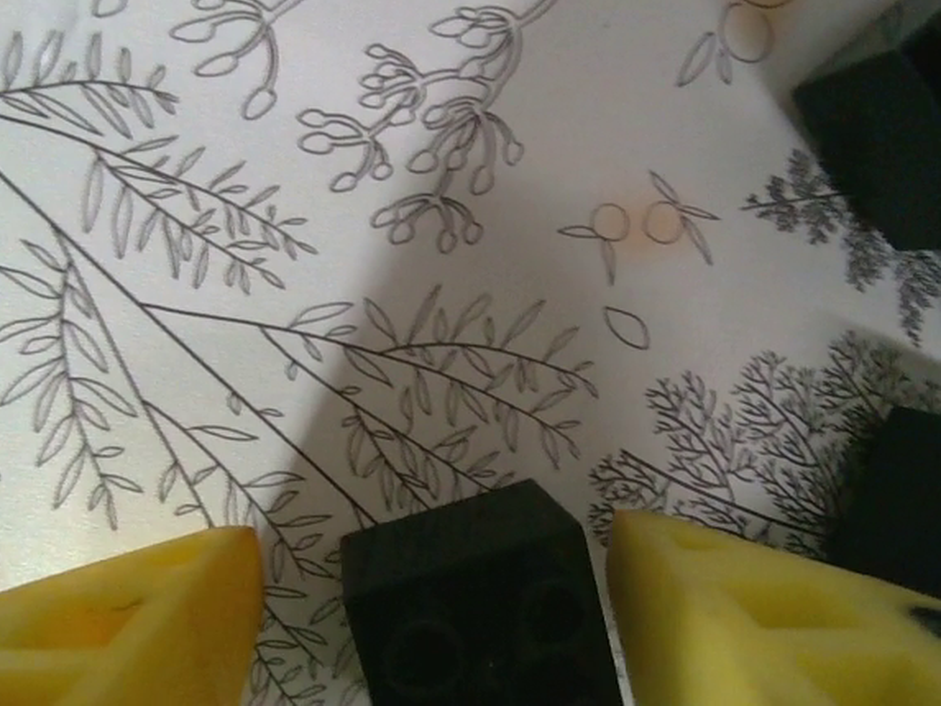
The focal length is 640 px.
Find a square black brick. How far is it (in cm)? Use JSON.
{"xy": [472, 595], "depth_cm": 8.1}
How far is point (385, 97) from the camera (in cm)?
9.3
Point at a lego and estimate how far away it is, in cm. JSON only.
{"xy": [869, 105], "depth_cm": 8.8}
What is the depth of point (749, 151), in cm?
10.2
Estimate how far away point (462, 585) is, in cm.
8.1
